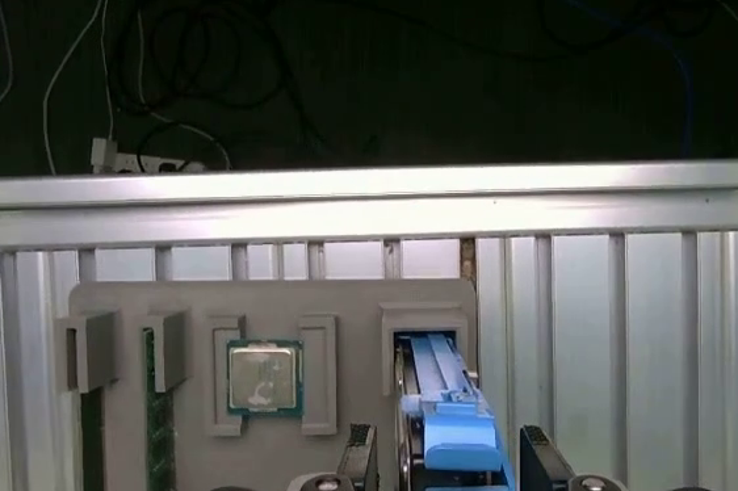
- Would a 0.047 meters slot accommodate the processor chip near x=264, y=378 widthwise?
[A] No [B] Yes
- B
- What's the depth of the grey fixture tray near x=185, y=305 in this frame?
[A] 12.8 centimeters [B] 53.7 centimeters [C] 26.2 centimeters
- C
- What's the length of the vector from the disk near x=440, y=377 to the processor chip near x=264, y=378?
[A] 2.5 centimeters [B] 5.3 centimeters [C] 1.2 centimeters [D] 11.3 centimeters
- D
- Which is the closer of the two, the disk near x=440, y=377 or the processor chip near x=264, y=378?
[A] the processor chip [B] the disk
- B
